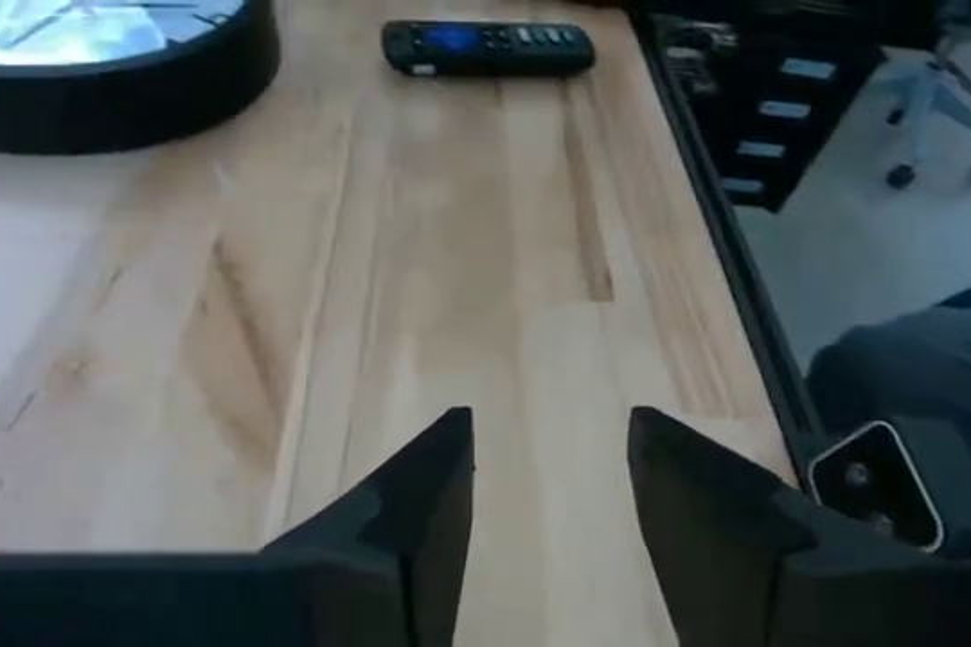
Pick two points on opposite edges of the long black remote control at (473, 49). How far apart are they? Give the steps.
Physical size ~ 14.4 cm
Edges: (383, 49), (592, 49)
Size in the image = 592 - 383 = 209 px
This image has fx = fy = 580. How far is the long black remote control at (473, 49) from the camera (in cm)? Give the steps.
Depth = focal length * physical size / size in the image = 580 * 14.4 / 209 = 40.0 cm
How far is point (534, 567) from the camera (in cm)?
20.0
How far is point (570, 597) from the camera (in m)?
0.195
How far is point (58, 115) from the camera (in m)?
0.276
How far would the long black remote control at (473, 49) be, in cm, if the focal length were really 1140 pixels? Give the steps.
Depth = focal length * physical size / size in the image = 1140 * 14.4 / 209 = 78.5 cm
